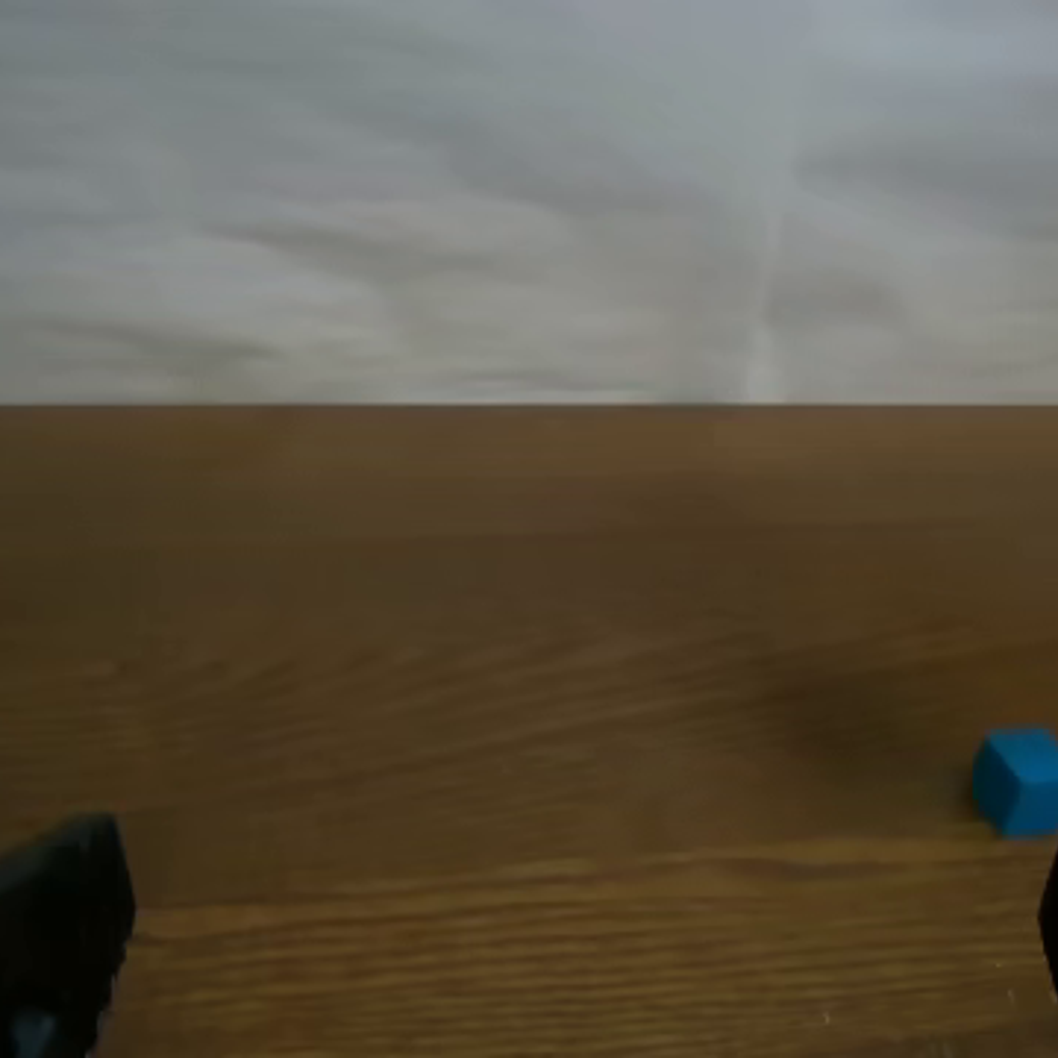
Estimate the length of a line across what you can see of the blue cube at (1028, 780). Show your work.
Physical span ≈ 3.8 cm
Edge pixels: (1028, 730), (1028, 836)
Apparent span = 836 - 730 = 106 px
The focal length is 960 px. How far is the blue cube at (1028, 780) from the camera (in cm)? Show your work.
Distance from the camera = focal length · physical span / apparent span = 960 · 3.8 / 106 = 34.4 cm
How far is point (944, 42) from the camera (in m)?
0.579
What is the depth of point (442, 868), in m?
0.316
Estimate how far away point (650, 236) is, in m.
0.613
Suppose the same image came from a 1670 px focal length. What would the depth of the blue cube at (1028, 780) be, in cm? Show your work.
Distance from the camera = focal length · physical span / apparent span = 1670 · 3.8 / 106 = 59.9 cm
